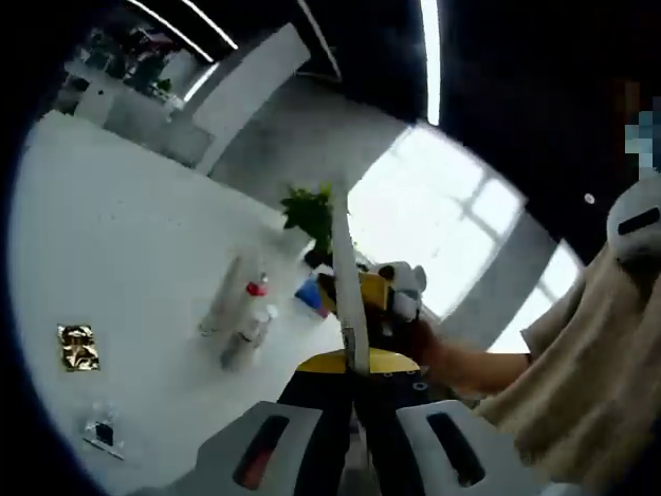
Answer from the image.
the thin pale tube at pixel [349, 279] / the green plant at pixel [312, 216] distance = 0.953 meters.
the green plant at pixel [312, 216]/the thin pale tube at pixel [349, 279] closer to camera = The thin pale tube.
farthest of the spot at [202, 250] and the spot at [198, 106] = The spot at [198, 106].
